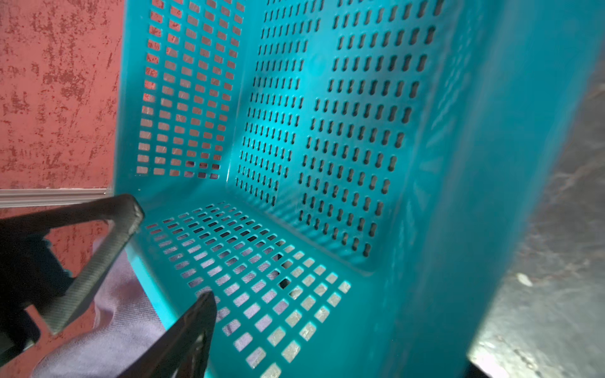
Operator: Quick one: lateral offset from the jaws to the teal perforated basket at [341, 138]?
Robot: 3.3 cm to the right
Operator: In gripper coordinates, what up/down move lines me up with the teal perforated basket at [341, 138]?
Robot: 4.3 cm up
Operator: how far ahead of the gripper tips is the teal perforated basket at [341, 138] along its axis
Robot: 10.7 cm
